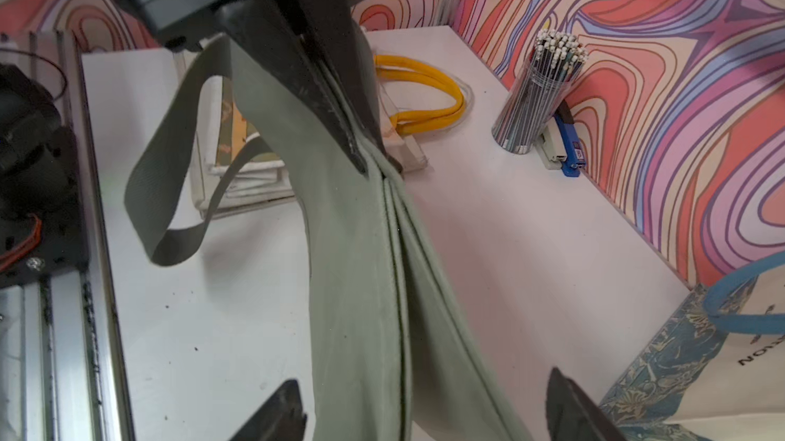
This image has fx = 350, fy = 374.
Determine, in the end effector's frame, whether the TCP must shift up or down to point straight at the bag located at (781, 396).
down
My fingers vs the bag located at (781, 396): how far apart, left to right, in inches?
right: 10.4 inches
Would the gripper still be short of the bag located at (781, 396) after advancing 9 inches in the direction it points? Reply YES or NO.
NO
